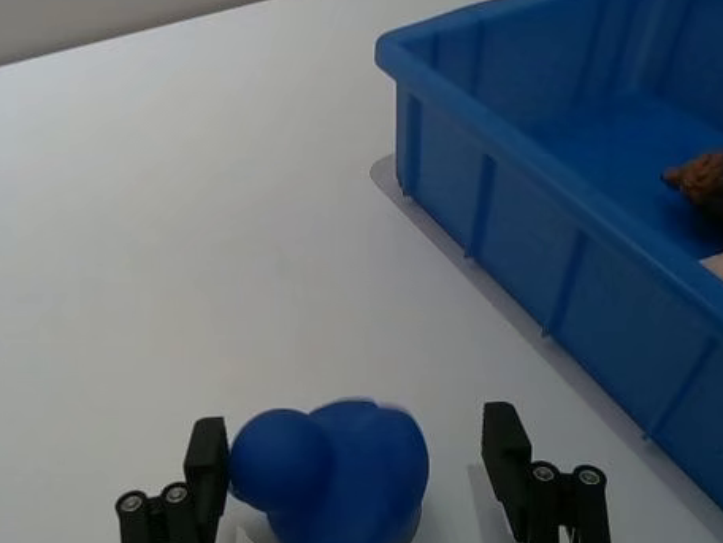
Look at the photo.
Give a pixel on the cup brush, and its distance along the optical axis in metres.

Cup brush not found

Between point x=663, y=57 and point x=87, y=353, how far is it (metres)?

About 0.303 m

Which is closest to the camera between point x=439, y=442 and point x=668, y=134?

Point x=439, y=442

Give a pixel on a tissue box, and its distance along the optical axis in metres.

Tissue box not found

